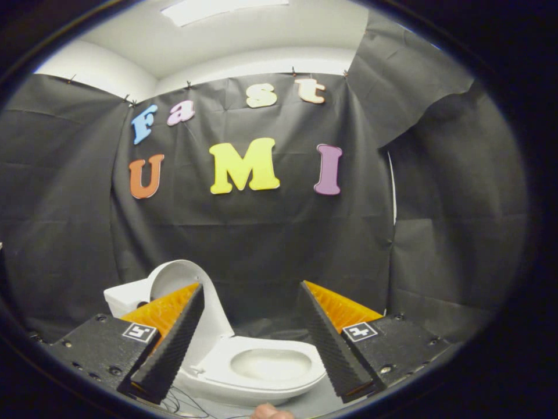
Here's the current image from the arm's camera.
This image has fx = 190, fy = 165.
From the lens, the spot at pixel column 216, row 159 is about 98 cm away.
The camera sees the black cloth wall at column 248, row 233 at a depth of 101 cm.
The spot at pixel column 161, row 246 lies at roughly 99 cm from the camera.
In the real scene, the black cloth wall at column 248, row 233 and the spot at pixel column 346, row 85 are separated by 133 cm, point to point.
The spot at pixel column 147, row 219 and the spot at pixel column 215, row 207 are 50 cm apart.
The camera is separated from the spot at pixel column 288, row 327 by 101 cm.
